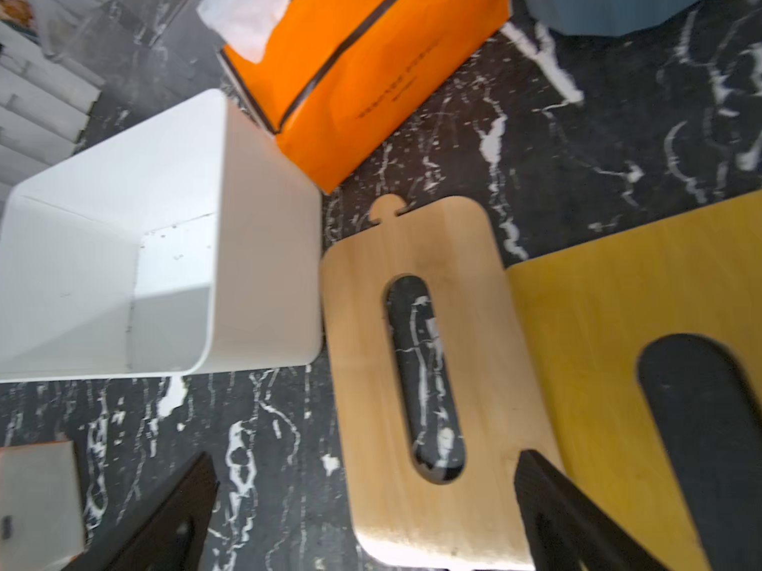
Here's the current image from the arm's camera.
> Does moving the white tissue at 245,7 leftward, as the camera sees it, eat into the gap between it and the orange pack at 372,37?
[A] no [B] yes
A
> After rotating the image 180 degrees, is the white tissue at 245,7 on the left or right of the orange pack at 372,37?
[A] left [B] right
B
